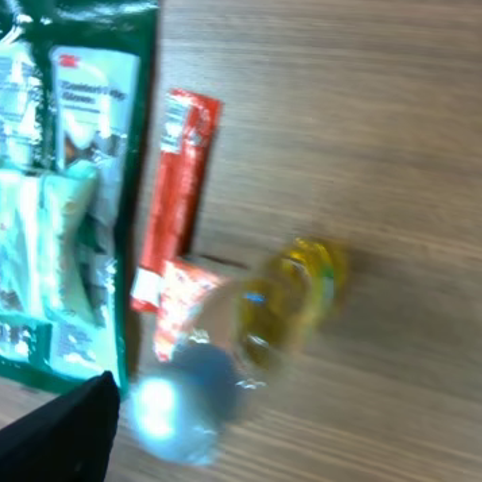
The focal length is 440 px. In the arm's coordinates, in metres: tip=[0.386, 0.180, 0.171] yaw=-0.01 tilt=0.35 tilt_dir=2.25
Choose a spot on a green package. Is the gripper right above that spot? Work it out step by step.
Green package: pixel (64, 50)
Going straight down, the gripper lands at: (376, 250)
Gap right in the picture ≈ -0.206 m
Gap up in the picture ≈ 0.126 m
Picture right, in the arm's axes = (cos(yaw), sin(yaw)) = (cos(-0.01), sin(-0.01)) = (1.000, -0.010)
Picture up, in the arm's axes = (-sin(yaw), cos(yaw)) = (0.010, 1.000)
Move = gap right × picture right + gap up × picture up = -0.206 × (1.000, -0.010) + 0.126 × (0.010, 1.000) = (-0.205, 0.128) m
Goal = tip + move = (0.386, 0.180) + (-0.205, 0.128) = (0.181, 0.308) m
Length of the move = √((-0.205)² + 0.128²) = 0.242 m
Lined up (within 0.02 m)? 0.242 ≥ 0.02, so no
